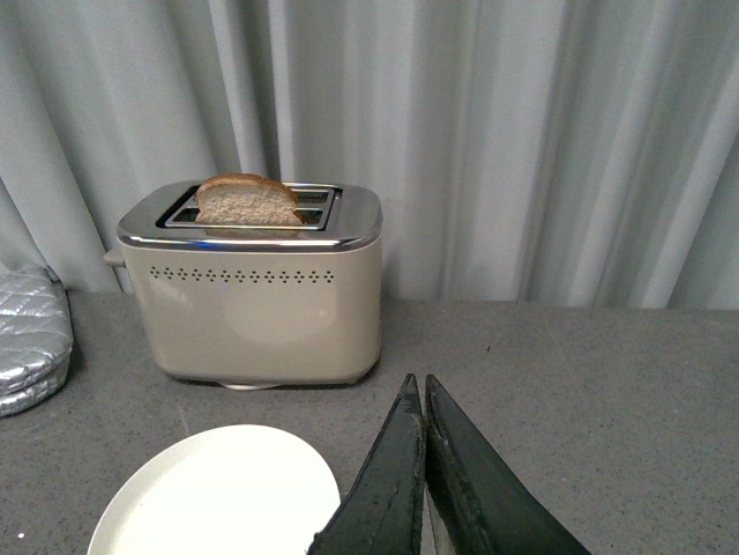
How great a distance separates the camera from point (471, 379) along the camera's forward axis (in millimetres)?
508

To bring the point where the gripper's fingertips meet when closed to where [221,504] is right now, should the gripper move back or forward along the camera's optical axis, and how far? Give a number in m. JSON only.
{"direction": "forward", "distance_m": 0.275}

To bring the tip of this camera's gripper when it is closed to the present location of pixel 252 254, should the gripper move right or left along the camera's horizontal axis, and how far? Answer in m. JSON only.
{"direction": "left", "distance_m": 0.110}

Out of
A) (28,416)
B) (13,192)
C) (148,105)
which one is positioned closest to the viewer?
(28,416)

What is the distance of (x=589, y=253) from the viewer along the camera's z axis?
61.2cm

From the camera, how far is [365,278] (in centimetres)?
43.2

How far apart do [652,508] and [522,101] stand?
0.422 metres

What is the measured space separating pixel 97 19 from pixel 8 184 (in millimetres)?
237

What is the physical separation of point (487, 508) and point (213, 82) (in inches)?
22.76

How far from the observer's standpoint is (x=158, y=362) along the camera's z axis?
1.583 feet

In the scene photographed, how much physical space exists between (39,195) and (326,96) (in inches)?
14.97

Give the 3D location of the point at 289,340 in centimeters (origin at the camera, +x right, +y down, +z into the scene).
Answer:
(-7.9, 5.6, 45.0)

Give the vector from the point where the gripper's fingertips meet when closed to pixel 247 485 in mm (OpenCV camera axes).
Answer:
(-113, 150, 291)

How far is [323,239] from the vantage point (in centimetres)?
40.1

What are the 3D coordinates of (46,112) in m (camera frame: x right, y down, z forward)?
(-0.393, -0.207, 0.553)

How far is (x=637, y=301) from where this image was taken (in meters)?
0.660

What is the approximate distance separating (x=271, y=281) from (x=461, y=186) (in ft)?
1.026

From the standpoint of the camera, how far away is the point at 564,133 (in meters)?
0.560

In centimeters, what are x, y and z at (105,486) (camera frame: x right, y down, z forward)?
(-22.8, 17.5, 39.2)

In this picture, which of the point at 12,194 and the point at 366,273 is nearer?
the point at 366,273

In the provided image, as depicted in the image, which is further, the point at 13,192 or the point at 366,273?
the point at 13,192

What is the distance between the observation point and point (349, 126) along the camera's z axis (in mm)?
579

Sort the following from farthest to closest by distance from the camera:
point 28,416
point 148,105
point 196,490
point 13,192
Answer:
point 13,192, point 148,105, point 28,416, point 196,490

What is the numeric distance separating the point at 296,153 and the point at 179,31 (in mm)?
179

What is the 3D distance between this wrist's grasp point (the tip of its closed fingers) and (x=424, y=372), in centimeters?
42.7

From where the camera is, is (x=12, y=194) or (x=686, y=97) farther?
(x=12, y=194)

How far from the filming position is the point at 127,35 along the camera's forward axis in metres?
0.481
